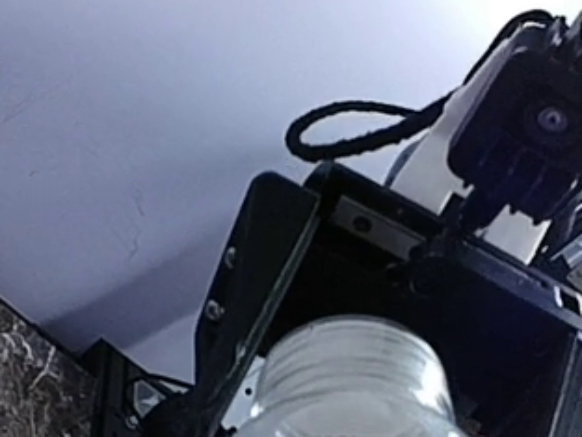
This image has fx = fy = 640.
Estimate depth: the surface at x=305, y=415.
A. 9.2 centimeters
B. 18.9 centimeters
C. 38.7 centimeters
A.
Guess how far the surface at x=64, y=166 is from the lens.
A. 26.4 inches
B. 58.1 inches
A.
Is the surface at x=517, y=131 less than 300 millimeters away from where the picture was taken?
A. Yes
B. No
A.
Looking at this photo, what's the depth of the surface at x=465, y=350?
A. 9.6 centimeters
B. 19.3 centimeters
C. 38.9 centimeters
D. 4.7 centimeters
B.
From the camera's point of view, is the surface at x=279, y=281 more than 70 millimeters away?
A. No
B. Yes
B.
